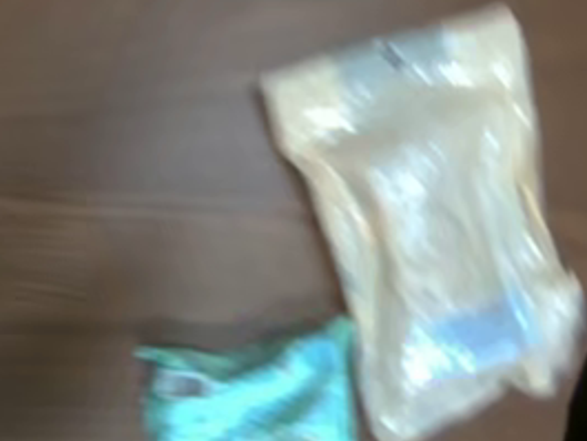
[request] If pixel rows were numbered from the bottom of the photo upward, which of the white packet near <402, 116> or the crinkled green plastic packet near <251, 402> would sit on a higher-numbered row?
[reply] The white packet
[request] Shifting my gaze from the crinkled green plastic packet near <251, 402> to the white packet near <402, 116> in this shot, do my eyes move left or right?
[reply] Right
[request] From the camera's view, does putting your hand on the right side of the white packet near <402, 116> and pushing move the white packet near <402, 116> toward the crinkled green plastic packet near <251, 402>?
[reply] Yes
